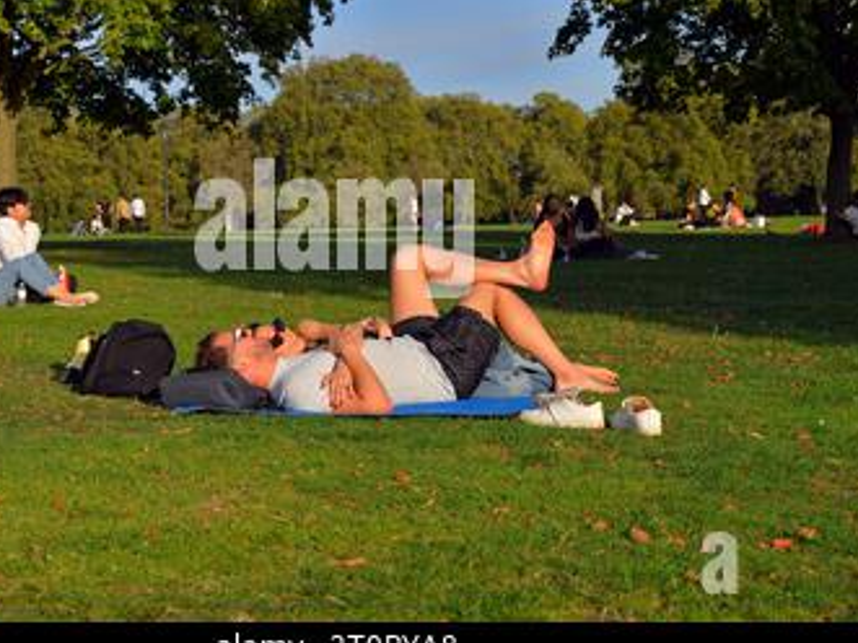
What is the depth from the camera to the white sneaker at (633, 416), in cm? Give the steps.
Edge pixels: (610, 417), (662, 417)
True size parallel to the image plane ≈ 32.0 cm
Size in the image = 662 - 610 = 52 px
Focal length ≈ 1490 px
Distance from the camera = focal length * true size / size in the image = 1490 * 32.0 / 52 = 916.9 cm
